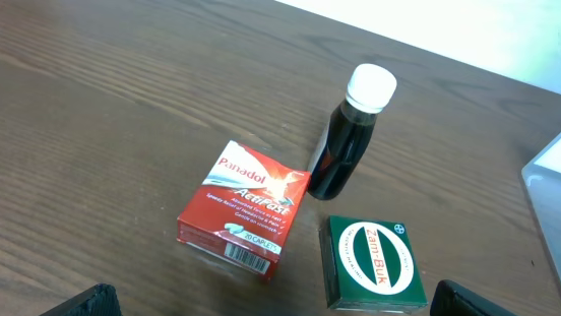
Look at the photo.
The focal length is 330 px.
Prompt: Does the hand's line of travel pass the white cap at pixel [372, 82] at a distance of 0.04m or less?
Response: Nope

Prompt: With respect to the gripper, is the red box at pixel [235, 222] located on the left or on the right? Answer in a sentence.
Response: From the hand's current position, the red box at pixel [235, 222] is to the left.

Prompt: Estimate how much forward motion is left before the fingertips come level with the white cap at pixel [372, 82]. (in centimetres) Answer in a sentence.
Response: Along the tool axis, the white cap at pixel [372, 82] sits beyond the tool tip by 15.6cm.

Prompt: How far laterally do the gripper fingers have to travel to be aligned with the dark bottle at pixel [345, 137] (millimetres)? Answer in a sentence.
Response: The side-to-side move that centers the gripper on the dark bottle at pixel [345, 137] is 57mm right.

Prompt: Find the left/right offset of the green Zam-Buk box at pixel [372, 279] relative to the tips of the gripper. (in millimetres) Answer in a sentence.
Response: Lining my fingers up with the green Zam-Buk box at pixel [372, 279] takes a sideways move of 71mm right.

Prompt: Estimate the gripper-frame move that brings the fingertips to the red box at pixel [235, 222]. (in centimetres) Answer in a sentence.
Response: The hand-frame displacement from the fingertips to the red box at pixel [235, 222] is 2.1cm left, 4.8cm down and 11.6cm forward.

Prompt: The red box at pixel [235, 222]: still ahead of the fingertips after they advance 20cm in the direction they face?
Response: Nope

